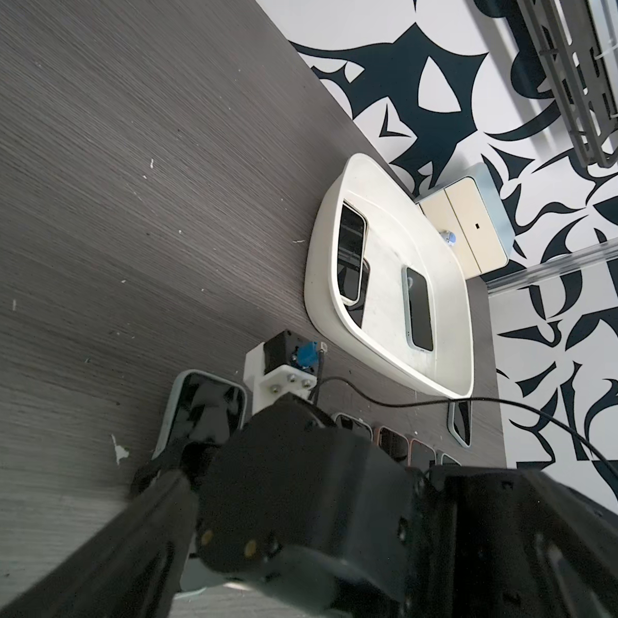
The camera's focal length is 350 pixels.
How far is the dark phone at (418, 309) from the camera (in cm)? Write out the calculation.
Real span ~ 14.4 cm
Opposite edges: (415, 270), (421, 348)
Apparent span = sqrt((421 - 415)**2 + (348 - 270)**2) = 78 px
Distance = focal length * real span / apparent span = 350 * 14.4 / 78 = 64.6 cm
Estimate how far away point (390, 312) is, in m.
0.583
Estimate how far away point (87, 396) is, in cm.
25.3
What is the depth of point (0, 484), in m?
0.210
